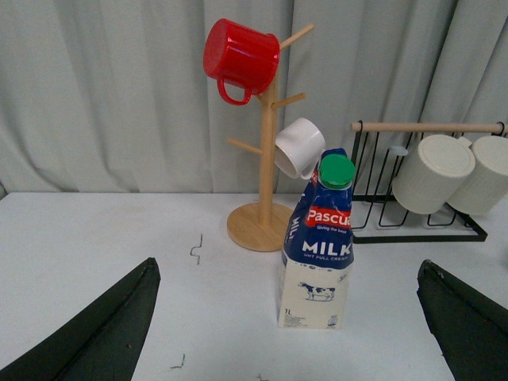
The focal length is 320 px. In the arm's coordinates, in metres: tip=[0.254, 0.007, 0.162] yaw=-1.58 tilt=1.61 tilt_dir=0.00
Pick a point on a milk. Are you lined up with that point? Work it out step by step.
Milk: pixel (317, 238)
Going straight down, the gripper lands: below the picture
Offset right in the picture ≈ 0.054 m
Offset up in the picture ≈ 0.159 m
Picture right, in the arm's axes = (cos(yaw), sin(yaw)) = (cos(-1.58), sin(-1.58)) = (-0.009, -1.000)
Picture up, in the arm's axes = (-sin(yaw), cos(yaw)) = (1.000, -0.009)
Move = offset right · picture right + offset up · picture up = 0.054 · (-0.009, -1.000) + 0.159 · (1.000, -0.009) = (0.159, -0.055) m
Target = tip + move = (0.254, 0.007) + (0.159, -0.055) = (0.413, -0.048) m
Length of the move = √(0.159² + (-0.055)²) = 0.168 m
Lined up (within 0.02 m)? 0.168 ≥ 0.02, so no
